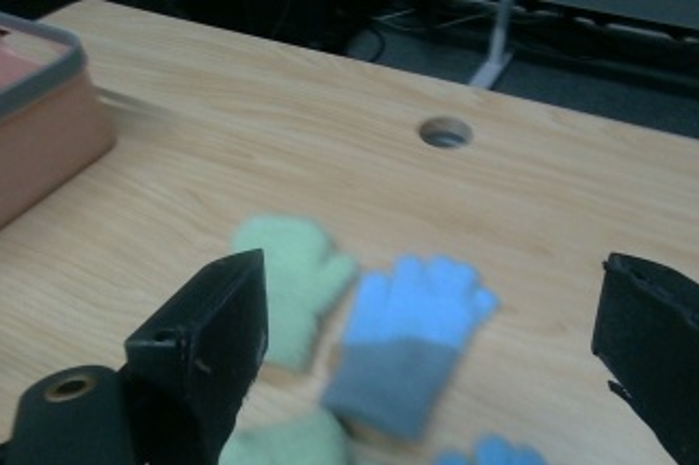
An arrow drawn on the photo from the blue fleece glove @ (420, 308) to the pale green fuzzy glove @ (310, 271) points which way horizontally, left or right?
left
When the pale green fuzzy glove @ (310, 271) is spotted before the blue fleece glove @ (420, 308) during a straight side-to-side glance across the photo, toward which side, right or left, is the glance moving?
right
